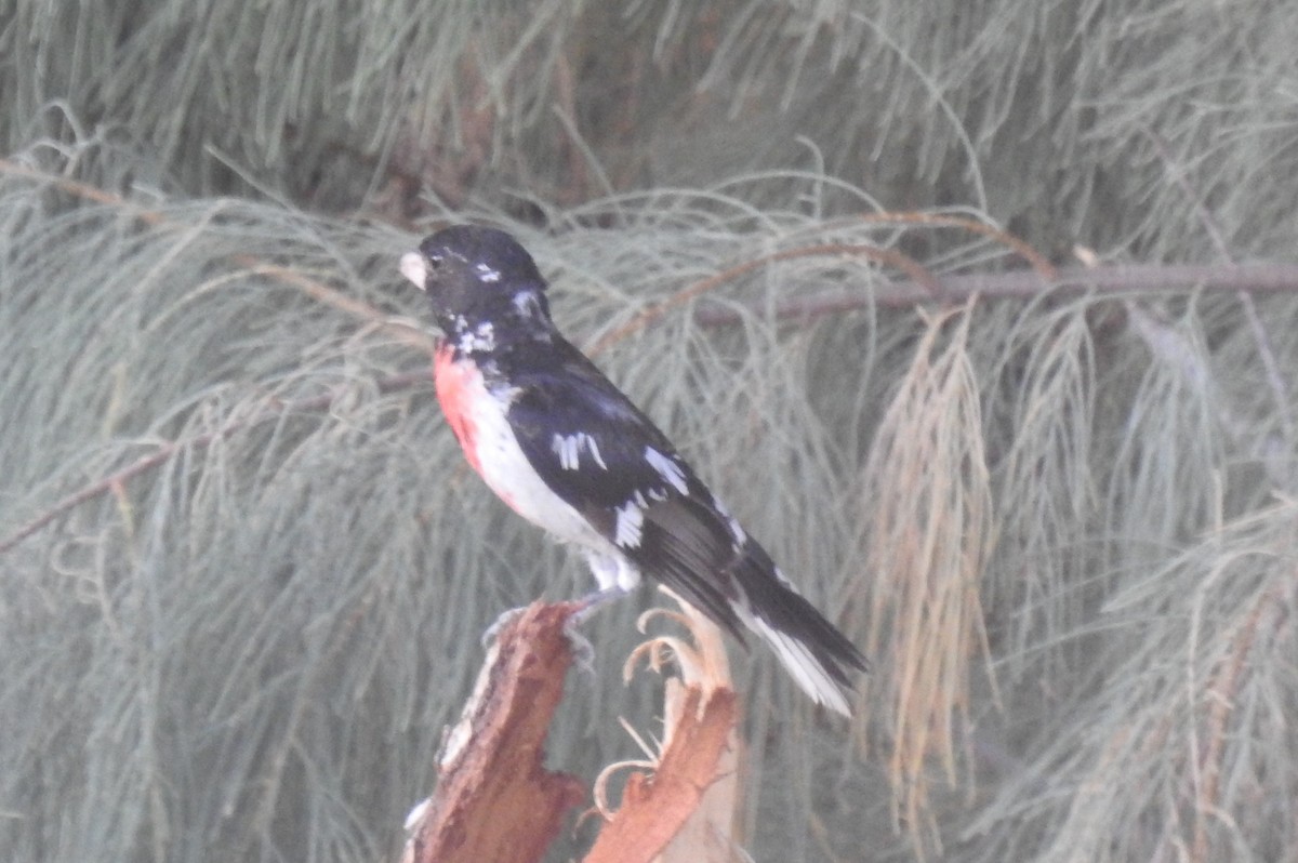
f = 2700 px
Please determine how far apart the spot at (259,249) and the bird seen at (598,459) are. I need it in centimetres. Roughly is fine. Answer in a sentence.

The real-world distance between the spot at (259,249) and the bird seen at (598,459) is approximately 14 cm.

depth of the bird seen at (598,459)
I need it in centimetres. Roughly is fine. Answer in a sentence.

From where the picture was taken, the bird seen at (598,459) is about 77 cm away.

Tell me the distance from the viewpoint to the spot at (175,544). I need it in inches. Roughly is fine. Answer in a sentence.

The estimated depth of the spot at (175,544) from the camera is 30 in.

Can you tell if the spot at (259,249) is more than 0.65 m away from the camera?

yes

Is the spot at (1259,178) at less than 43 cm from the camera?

no

